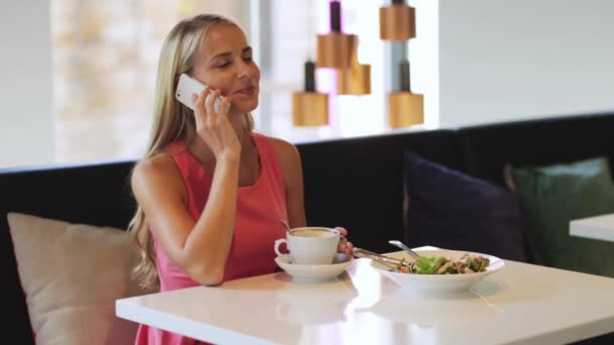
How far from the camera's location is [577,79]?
509 cm

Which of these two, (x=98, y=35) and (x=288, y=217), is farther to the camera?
(x=98, y=35)

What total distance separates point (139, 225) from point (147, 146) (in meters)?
0.18

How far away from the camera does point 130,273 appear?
265cm

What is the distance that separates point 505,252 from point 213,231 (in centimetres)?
161

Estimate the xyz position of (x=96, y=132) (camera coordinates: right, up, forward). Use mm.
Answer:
(-1121, 212, 5598)

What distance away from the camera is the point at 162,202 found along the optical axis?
7.37ft

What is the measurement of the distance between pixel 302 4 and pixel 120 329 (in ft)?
13.6

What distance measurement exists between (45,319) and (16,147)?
2014 millimetres

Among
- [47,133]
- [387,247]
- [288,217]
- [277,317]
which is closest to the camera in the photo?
[277,317]

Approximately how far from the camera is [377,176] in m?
3.51

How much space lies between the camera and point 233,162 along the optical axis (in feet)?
7.47

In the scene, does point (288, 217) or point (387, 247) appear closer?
point (288, 217)

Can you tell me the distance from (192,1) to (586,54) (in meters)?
2.16

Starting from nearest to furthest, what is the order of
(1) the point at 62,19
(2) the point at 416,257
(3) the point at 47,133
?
(2) the point at 416,257, (3) the point at 47,133, (1) the point at 62,19

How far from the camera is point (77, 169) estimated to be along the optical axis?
273 cm

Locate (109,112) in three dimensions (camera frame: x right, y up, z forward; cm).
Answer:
(-106, 32, 563)

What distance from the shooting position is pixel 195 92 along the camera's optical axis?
2.34 metres

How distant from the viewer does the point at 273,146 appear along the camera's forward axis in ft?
8.62

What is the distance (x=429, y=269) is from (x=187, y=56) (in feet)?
2.59

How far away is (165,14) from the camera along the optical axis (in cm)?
575

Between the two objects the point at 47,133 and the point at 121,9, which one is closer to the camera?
the point at 47,133

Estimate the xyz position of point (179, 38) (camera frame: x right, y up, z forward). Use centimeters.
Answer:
(-30, 31, 244)
